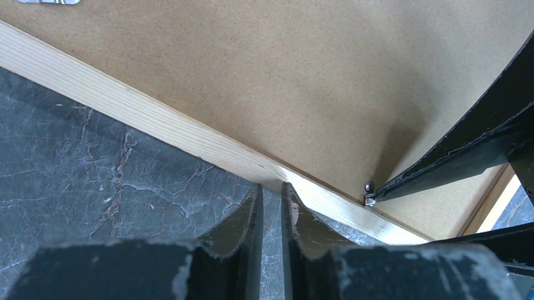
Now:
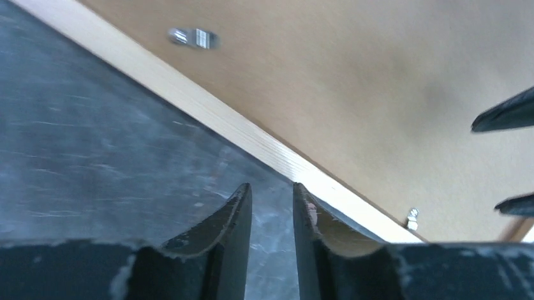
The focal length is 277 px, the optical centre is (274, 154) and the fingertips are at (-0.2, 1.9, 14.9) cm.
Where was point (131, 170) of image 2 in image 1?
[12, 167]
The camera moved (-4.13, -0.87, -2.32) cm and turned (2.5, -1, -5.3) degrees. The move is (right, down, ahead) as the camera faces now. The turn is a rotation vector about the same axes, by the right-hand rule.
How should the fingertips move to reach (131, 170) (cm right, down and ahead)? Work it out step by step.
Same point in image 1: (12, 167)
Lens distortion: small
Without the rotation = (12, 167) rotated by (-2.5, 1, 5.3) degrees = (20, 155)
Parallax in x = 20 - 131 = -111 px
Pixels from centre = 20 - 274 = -254 px
Depth = (focal length * move right - pixels from centre * move ahead) / parallax = (277 * (-4.13) - (-254) * (-2.32)) / (-111) = (-1144.01 - 589.28) / (-111) = -1733.29 / (-111) = 15.6 cm
Right of the camera = (x - centre x) * depth / focal length = (131 - 274) * 15.6 / 277 = -8.1 cm
Down from the camera = (y - centre y) * depth / focal length = (170 - 154) * 15.6 / 277 = 0.9 cm
Offset = (right, down, depth) - fingertips = (-8.1, 0.9, 15.6) - (-0.2, 1.9, 14.9) = (-7.9, -1.0, 0.7) cm
Between the fingers? no
